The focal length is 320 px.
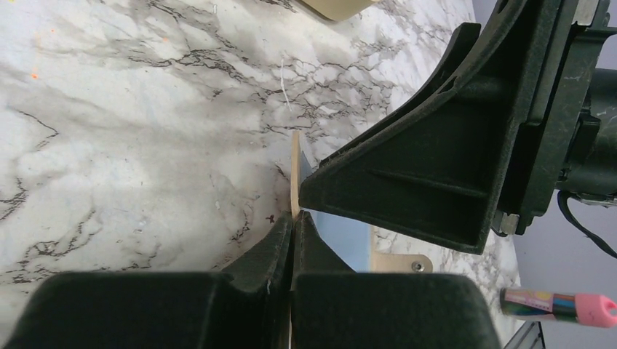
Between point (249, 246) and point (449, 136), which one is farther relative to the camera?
point (249, 246)

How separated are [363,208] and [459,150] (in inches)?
1.83

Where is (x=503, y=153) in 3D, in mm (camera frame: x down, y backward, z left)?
(-9, -113, -69)

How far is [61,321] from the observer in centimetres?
3.1

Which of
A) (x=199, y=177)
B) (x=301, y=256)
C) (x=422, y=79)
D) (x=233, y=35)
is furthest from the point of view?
(x=422, y=79)

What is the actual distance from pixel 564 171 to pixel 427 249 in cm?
23.4

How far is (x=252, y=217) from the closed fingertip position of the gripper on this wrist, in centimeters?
5.2

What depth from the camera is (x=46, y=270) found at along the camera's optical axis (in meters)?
0.12

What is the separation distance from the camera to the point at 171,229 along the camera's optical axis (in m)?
0.16

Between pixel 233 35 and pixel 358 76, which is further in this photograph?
pixel 358 76

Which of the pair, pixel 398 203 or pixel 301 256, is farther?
pixel 398 203

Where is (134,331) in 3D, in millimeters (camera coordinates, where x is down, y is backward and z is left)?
(15, -30, 17)

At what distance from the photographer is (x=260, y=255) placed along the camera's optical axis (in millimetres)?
90

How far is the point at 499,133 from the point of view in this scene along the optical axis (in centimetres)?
11.6

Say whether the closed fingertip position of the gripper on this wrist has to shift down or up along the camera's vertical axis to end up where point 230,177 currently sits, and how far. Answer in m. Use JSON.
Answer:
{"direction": "up", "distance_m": 0.019}

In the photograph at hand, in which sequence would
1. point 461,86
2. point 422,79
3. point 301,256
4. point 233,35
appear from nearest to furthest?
point 301,256, point 461,86, point 233,35, point 422,79

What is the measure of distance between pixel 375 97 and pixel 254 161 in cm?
17.5

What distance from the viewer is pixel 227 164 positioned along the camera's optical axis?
7.32 inches

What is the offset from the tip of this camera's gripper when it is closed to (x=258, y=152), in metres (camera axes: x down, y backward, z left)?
(-0.035, -0.055, 0.027)

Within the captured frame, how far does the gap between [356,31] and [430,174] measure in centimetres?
23.4

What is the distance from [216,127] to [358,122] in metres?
0.15

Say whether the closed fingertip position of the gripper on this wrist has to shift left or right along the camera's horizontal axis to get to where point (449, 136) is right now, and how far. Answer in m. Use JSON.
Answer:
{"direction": "right", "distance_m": 0.063}

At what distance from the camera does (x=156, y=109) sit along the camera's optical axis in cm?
16.1

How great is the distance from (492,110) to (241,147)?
5.34 inches

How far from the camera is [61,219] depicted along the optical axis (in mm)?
127

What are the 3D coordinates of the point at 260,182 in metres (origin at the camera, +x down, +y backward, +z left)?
(0.003, -0.201, 0.032)

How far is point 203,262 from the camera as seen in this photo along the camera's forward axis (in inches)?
6.53
